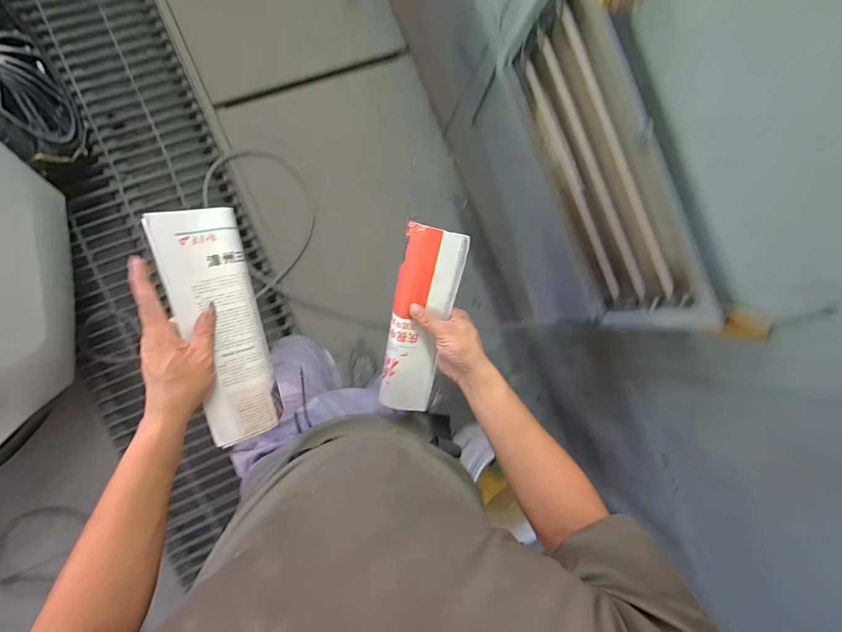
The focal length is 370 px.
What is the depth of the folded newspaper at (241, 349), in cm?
44.8
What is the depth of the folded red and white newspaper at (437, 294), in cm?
52.6
